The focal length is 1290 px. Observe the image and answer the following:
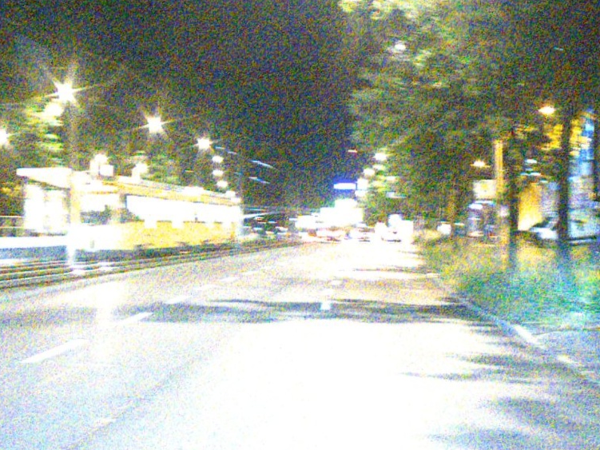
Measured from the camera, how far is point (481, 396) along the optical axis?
42.0 feet

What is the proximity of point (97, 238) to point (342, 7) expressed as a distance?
26.5 meters

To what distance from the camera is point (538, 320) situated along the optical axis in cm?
2222

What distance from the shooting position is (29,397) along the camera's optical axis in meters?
11.6

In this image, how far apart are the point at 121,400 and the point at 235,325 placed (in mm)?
9541

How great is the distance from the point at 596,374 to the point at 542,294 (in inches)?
403

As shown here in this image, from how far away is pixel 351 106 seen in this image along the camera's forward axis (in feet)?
187

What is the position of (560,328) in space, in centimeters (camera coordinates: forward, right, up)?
(2122, 424, -161)

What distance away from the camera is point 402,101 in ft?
175

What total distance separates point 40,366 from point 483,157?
4313 centimetres

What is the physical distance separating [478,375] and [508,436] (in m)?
4.56

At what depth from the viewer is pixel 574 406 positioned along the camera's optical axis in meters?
12.2

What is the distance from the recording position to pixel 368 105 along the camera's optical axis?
55.2 metres

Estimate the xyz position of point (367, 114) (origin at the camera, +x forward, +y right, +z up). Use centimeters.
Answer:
(5448, 281, 442)

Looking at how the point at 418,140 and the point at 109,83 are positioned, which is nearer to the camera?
the point at 109,83

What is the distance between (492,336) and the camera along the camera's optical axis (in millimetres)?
20559

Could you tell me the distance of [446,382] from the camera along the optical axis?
1407cm

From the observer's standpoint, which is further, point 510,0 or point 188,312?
point 510,0

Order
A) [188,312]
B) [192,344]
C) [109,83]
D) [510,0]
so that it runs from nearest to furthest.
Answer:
[192,344] → [188,312] → [510,0] → [109,83]

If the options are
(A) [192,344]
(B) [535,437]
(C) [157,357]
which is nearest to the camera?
(B) [535,437]

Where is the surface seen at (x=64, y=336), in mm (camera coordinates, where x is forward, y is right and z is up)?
(18350, -3376, -1515)

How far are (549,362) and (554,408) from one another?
4.75 meters

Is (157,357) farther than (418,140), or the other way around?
(418,140)
